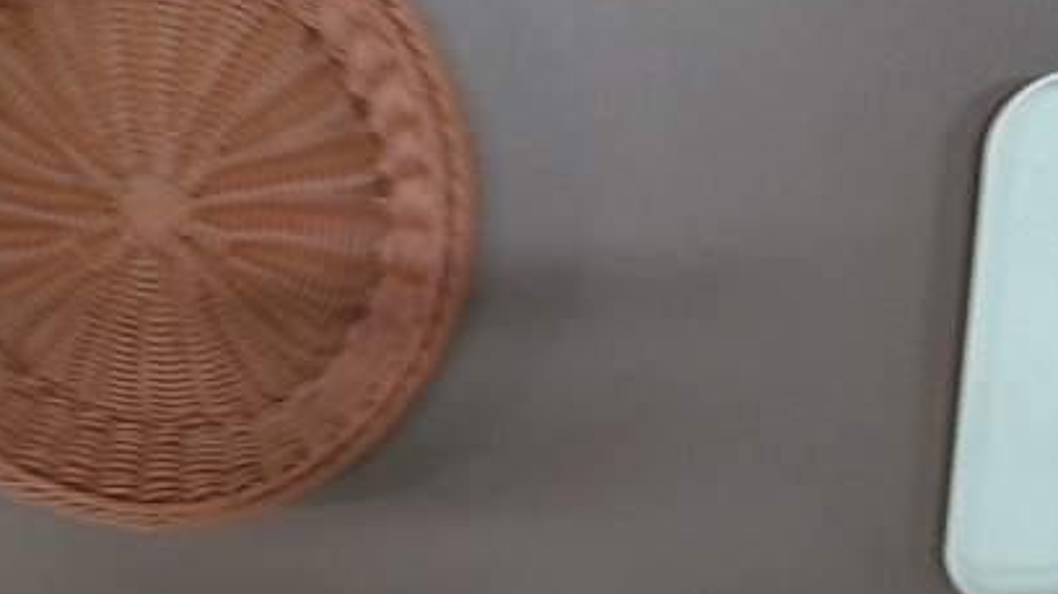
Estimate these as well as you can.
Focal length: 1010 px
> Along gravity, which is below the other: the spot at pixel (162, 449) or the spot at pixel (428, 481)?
the spot at pixel (428, 481)
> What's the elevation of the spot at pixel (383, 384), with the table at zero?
1.7 inches
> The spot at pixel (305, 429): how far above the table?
1.2 inches
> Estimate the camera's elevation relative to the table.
19.1 inches
